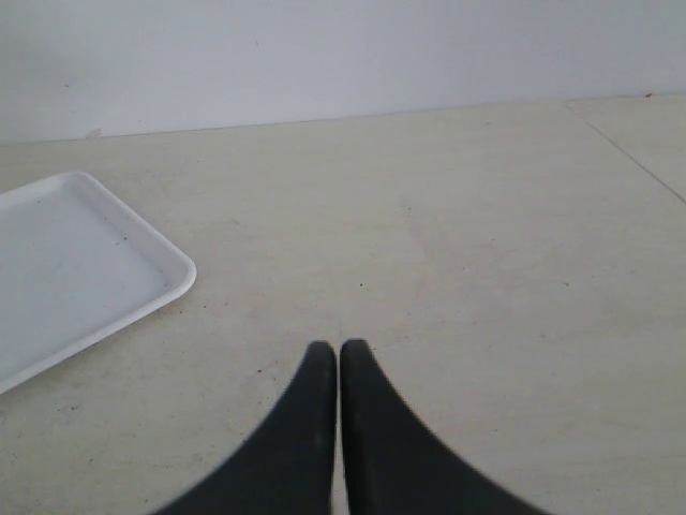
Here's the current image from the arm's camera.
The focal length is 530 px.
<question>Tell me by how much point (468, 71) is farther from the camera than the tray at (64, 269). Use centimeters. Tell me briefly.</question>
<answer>Depth-wise, point (468, 71) exceeds the tray at (64, 269) by 23.3 centimetres.</answer>
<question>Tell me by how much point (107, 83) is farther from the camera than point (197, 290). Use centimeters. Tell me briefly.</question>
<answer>Depth-wise, point (107, 83) exceeds point (197, 290) by 21.2 centimetres.</answer>
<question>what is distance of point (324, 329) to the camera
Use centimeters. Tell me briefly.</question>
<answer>The picture puts point (324, 329) at a depth of 37.8 centimetres.</answer>
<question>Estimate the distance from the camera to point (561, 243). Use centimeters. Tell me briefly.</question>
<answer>Along the camera's viewing axis, point (561, 243) is 45.7 centimetres out.</answer>
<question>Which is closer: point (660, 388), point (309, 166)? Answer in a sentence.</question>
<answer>Comparing point (660, 388) with point (309, 166), the nearer to the camera is point (660, 388).</answer>
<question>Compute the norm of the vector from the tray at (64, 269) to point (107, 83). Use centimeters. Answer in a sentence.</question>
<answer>Point (107, 83) lies at a distance from the tray at (64, 269) of about 28.3 centimetres.</answer>
